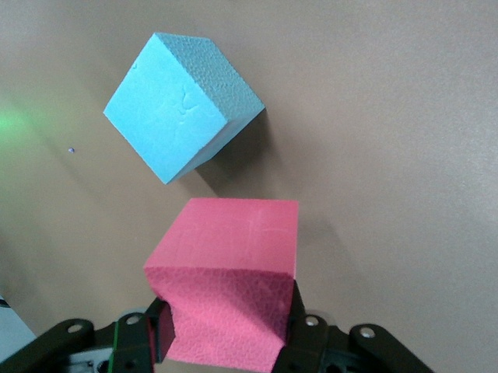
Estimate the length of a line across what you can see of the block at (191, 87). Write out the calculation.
True size ≈ 8.2 cm
Edges: (128, 141), (226, 58)
Size in the image = √((226 - 128)² + (141 - 58)²) = 128 px
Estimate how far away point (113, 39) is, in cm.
22.5
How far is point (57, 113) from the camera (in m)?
0.27
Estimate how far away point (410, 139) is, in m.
0.18
